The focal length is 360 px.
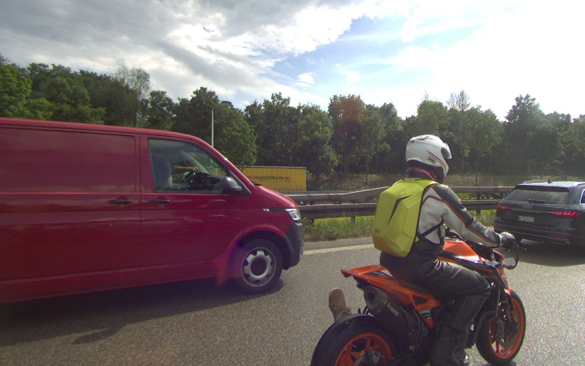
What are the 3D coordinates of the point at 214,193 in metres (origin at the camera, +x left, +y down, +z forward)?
(0.90, 0.11, 4.18)

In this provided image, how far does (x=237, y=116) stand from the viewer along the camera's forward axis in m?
57.7

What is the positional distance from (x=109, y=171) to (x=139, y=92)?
5707 cm

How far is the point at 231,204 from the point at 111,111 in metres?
65.4

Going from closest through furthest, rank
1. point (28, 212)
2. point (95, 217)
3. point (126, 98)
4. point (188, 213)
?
point (28, 212) < point (95, 217) < point (188, 213) < point (126, 98)

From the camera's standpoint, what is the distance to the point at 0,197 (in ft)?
10.8

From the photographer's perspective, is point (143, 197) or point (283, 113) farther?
point (283, 113)

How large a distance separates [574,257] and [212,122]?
5582 centimetres

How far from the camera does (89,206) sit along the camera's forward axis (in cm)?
360

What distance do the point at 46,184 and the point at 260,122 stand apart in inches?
2363

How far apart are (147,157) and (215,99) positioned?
2302 inches

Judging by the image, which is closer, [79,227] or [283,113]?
[79,227]

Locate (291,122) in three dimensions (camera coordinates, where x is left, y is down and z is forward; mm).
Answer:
(152, -10727, 65438)

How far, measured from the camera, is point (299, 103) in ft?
216

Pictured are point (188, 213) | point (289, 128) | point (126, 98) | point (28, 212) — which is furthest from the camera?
point (289, 128)

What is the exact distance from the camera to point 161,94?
59117 mm

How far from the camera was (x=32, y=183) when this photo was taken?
3.42m

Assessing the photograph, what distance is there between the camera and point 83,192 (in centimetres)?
356

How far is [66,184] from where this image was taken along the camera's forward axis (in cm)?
354

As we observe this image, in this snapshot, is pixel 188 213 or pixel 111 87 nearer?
pixel 188 213

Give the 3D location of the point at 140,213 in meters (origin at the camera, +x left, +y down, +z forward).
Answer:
(1.58, 0.31, 3.81)

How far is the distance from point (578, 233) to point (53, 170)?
26.6 feet

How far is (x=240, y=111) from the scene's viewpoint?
60.1 meters
